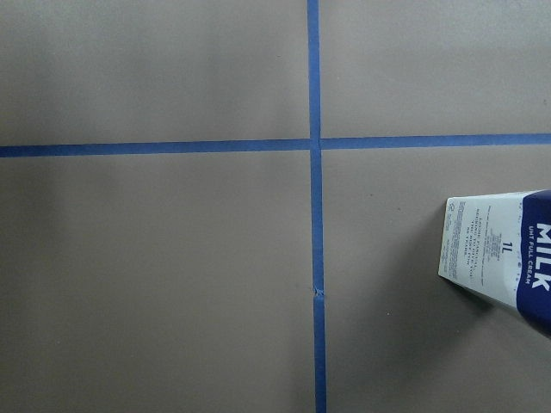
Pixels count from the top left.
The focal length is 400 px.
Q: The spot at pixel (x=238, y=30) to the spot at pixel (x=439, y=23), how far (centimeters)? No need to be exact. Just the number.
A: 18
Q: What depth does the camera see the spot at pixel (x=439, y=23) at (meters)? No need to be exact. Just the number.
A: 0.35
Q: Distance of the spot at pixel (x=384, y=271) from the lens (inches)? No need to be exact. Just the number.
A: 14
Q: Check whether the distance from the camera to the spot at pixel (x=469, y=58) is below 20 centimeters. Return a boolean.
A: false
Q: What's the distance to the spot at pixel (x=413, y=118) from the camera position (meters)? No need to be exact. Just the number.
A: 0.35
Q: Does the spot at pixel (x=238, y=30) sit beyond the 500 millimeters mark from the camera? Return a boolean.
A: false
